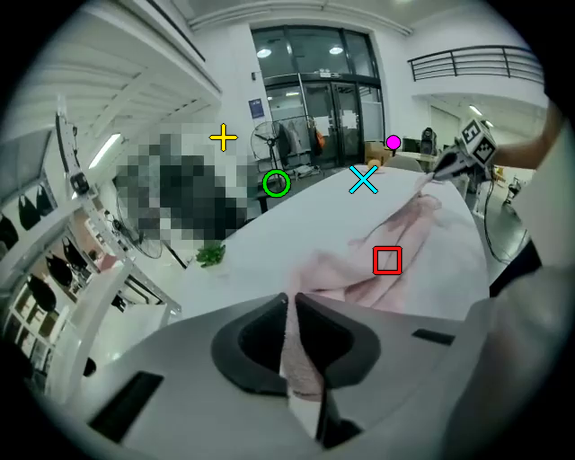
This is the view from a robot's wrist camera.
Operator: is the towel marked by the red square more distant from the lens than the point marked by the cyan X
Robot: No
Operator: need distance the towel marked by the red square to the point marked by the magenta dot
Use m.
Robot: 4.81
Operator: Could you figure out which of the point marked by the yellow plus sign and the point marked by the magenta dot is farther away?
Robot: point marked by the magenta dot
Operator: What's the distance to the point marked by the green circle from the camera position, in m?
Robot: 3.22
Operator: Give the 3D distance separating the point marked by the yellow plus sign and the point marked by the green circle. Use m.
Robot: 1.64
